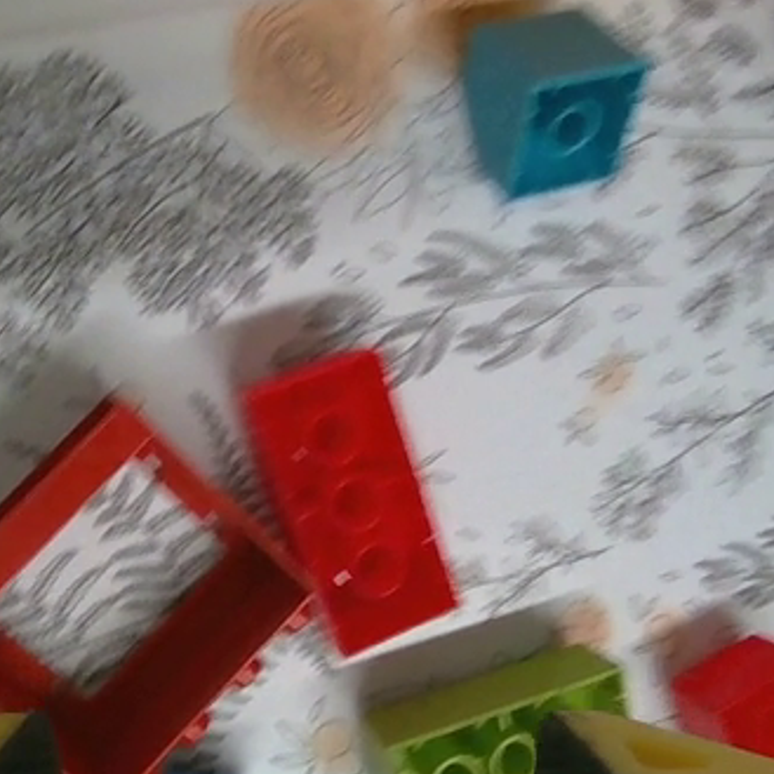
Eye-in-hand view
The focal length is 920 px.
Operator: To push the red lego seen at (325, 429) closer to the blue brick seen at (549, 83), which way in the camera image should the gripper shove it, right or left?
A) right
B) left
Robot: A
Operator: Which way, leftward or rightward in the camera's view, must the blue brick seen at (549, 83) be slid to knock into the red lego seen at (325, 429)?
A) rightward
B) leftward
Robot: B
